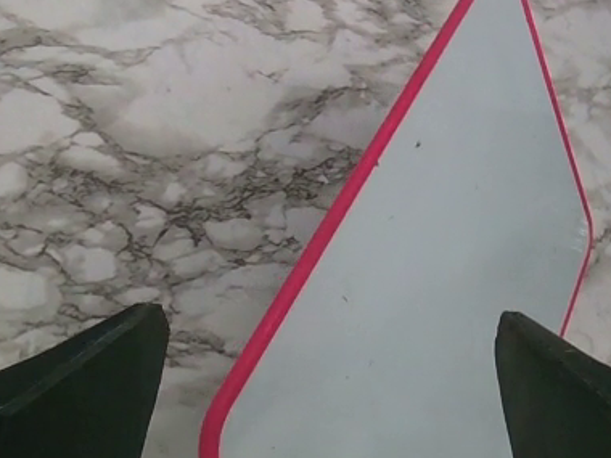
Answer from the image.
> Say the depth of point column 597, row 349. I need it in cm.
53.7 centimetres
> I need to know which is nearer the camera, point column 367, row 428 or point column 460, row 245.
Point column 367, row 428
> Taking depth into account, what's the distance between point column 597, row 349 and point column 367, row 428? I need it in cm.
33.5 centimetres
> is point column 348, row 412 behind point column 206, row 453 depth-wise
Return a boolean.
True
